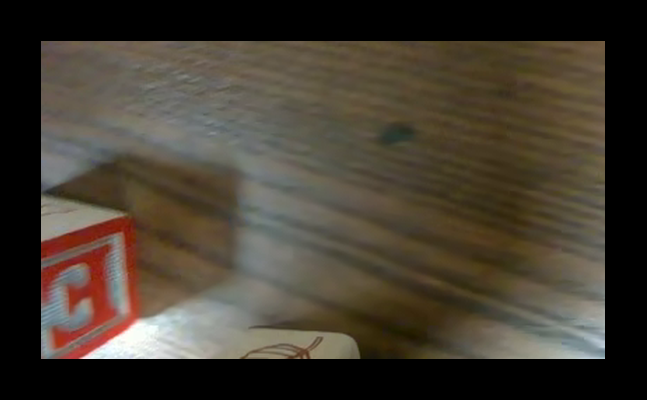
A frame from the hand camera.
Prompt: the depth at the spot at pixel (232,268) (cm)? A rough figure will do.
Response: 11 cm.

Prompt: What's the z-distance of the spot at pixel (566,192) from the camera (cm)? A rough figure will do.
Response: 7 cm.

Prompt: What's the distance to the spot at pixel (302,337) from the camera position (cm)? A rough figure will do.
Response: 10 cm.

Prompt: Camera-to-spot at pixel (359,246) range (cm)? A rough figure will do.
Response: 9 cm.

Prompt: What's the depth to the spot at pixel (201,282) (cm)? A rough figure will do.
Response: 11 cm.

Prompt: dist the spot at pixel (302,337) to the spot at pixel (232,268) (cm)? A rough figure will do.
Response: 2 cm.

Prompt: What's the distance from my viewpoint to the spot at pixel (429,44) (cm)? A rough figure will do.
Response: 8 cm.

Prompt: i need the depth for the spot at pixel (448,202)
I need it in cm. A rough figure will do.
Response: 8 cm.

